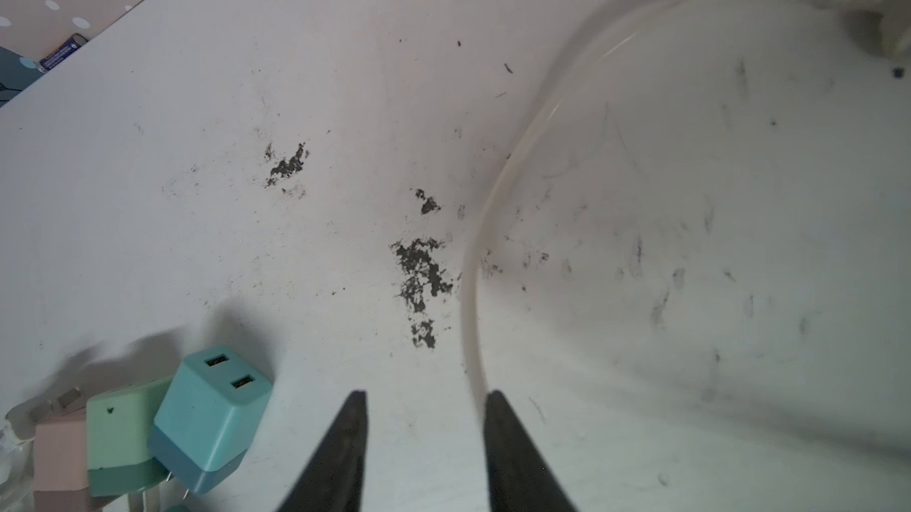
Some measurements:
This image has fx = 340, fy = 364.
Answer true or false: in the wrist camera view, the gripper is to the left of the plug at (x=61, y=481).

False

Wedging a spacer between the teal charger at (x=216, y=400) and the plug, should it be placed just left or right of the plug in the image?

Right

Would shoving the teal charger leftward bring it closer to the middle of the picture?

No

